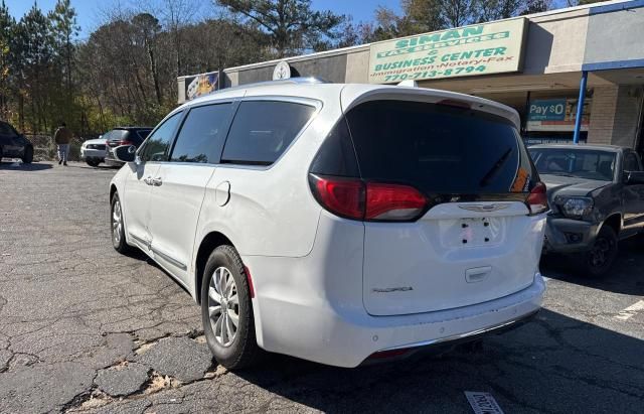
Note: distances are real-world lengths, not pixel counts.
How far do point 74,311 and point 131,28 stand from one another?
1257 inches

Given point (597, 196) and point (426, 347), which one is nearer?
point (426, 347)

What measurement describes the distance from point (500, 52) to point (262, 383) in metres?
10.9

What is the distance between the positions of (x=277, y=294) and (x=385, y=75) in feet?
42.3

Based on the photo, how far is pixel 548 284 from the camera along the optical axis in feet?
18.5

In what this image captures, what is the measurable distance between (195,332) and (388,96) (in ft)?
7.62

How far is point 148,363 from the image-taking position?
3297 mm

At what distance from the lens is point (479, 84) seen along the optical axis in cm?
1376

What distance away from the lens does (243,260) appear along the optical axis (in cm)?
291

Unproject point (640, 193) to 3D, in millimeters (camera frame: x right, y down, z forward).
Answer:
(4322, -178, 6754)

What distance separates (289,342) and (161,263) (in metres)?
2.15

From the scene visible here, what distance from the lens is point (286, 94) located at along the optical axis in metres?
3.16

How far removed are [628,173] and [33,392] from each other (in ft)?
21.8

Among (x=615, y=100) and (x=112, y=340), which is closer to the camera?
(x=112, y=340)

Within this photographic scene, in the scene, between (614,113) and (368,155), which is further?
(614,113)

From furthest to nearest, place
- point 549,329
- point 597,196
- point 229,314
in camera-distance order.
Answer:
1. point 597,196
2. point 549,329
3. point 229,314

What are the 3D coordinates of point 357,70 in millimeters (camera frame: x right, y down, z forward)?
(1147, -4396, 15984)

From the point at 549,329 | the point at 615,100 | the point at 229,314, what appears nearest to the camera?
the point at 229,314

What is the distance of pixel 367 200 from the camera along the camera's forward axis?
2471 millimetres

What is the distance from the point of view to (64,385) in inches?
117

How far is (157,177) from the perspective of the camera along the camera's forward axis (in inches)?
175

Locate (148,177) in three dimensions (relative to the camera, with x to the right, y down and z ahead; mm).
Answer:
(-1628, -274, 4668)

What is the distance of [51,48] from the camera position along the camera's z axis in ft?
98.1
